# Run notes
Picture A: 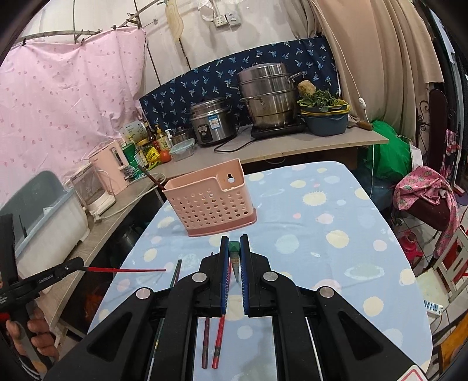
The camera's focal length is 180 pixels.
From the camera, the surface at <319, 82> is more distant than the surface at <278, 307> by 80.1 cm.
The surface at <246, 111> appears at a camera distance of 116.2 cm.
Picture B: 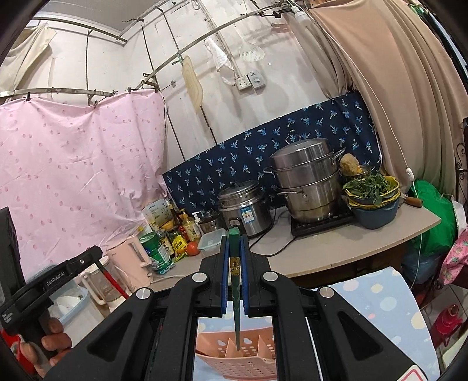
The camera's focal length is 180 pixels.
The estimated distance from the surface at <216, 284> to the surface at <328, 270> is 67.3 cm.
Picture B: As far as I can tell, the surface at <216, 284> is 7.5 cm from the camera.
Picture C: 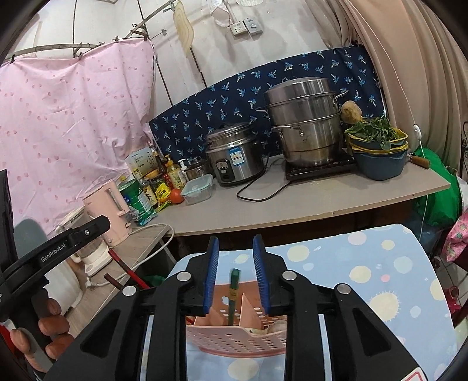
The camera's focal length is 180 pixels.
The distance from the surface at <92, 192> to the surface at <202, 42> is 106.9 cm.
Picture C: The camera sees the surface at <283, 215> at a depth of 50.2 cm.
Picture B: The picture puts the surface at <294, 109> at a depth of 100.4 cm.
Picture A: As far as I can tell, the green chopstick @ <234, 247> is 11.2 cm from the camera.
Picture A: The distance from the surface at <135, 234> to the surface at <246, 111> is 102.6 cm.
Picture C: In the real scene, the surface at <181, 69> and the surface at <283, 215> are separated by 112.8 cm, point to point.
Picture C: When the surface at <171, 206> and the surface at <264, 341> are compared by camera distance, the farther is the surface at <171, 206>.
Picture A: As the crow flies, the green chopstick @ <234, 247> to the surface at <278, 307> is 6.0 cm.
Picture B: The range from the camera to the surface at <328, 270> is 58.7 cm.
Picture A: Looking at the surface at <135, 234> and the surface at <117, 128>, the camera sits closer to the surface at <135, 234>.
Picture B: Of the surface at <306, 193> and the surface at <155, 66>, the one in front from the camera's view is the surface at <306, 193>.
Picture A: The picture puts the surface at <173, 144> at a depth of 119.0 cm.
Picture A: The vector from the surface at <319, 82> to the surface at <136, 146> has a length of 124.4 cm.
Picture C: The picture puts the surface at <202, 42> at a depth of 83.6 cm.
